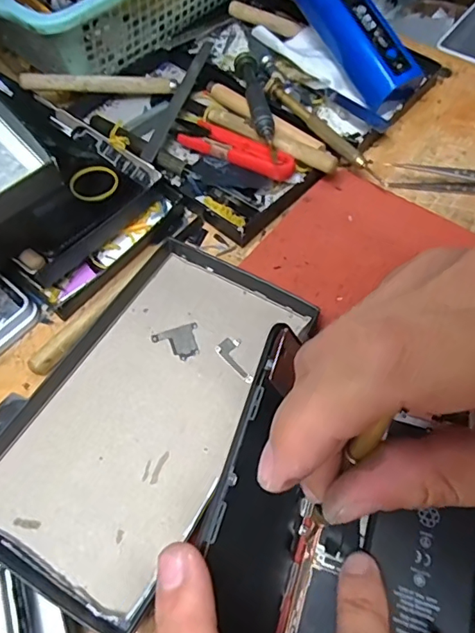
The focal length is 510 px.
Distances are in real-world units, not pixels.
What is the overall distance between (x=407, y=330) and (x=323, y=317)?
160 millimetres

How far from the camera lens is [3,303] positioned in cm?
28.0

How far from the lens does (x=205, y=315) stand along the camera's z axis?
0.27 metres

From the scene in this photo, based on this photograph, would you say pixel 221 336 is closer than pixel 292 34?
Yes

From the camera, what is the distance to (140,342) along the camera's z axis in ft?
0.86

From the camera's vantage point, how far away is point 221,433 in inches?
9.41

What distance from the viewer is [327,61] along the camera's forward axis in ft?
1.17

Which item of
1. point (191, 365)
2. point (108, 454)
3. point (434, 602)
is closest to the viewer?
point (434, 602)

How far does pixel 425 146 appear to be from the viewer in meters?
0.34

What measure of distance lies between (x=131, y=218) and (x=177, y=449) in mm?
147

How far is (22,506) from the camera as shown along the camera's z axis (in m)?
0.22

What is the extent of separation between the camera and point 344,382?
113 mm

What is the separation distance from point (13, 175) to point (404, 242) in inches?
8.34

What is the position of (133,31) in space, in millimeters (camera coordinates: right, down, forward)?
(-73, -200, 354)

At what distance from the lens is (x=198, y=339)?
0.27 m

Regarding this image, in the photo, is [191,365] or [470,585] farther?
[191,365]

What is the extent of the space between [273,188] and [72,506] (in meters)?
0.21

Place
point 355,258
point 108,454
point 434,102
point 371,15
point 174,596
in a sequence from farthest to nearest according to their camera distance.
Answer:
point 434,102 > point 371,15 > point 355,258 > point 108,454 > point 174,596

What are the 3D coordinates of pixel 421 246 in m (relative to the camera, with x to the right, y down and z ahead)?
(0.107, -0.041, 0.295)

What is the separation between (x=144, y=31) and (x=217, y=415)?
28.2 centimetres

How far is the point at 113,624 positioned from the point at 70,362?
0.12m

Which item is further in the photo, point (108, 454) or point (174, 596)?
point (108, 454)

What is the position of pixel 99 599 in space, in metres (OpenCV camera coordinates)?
(-0.055, 0.114, 0.204)
